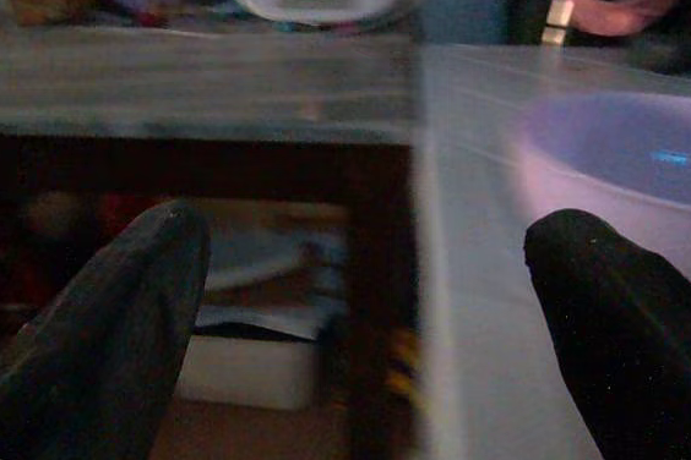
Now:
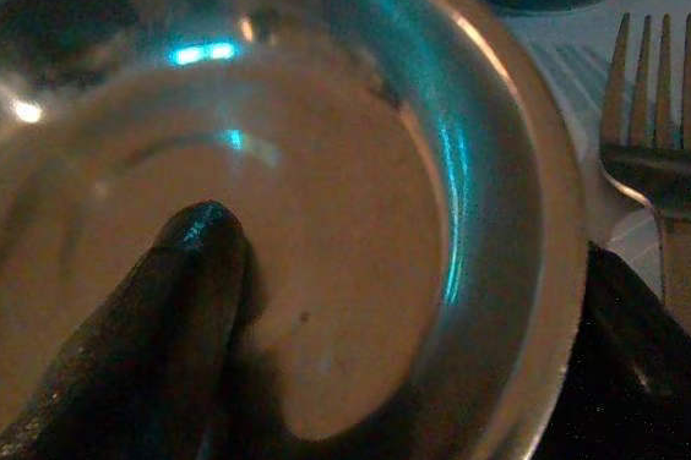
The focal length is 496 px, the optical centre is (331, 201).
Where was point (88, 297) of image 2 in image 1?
out of view
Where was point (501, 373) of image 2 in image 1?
on the gripper
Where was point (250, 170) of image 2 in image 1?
out of view
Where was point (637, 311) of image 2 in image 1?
on the gripper
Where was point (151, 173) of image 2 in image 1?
out of view
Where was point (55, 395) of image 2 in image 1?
on the gripper
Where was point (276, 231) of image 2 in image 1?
out of view
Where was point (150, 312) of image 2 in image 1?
on the gripper
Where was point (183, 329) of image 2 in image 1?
on the gripper
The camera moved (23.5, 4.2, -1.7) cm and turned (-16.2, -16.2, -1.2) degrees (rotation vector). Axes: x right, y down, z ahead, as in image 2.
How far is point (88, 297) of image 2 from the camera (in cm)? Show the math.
In image 1: out of view, so can't triangulate
Depth ≈ 10.9 cm
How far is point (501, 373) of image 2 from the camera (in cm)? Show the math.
In image 1: it moves with the camera, so can't triangulate
Depth ≈ 6.5 cm
